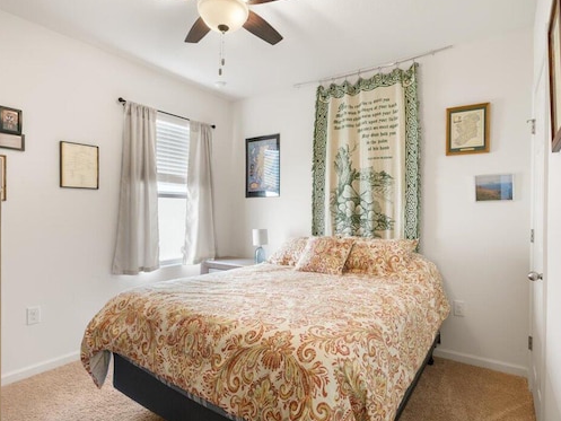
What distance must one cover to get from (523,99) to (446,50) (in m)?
0.75

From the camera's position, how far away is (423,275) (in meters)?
2.40

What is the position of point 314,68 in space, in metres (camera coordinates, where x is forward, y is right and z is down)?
(3.17, 0.33, -1.37)

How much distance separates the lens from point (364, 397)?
3.67 ft

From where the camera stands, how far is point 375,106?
10.0 feet

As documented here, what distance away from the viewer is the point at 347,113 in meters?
3.21

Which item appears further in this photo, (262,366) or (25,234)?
(25,234)

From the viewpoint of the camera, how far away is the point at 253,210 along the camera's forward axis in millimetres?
3954

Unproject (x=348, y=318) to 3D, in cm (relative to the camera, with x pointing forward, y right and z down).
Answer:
(144, 30, 48)

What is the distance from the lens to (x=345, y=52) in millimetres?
2856

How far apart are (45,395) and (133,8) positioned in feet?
8.78

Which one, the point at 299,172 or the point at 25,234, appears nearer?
the point at 25,234

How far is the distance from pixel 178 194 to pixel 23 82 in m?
1.58

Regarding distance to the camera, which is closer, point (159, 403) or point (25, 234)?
point (159, 403)

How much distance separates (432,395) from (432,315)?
0.52 metres

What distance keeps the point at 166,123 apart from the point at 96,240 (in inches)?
54.3

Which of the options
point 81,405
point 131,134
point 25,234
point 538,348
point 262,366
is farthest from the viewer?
point 131,134

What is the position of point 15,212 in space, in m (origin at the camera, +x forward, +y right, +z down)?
(2.42, -1.91, 0.02)

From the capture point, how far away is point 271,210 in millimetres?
3795

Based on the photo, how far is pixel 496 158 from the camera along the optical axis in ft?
8.30

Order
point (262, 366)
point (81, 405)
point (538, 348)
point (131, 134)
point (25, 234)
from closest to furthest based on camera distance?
point (262, 366) < point (538, 348) < point (81, 405) < point (25, 234) < point (131, 134)

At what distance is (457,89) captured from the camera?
2.71 m

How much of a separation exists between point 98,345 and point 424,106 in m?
3.02
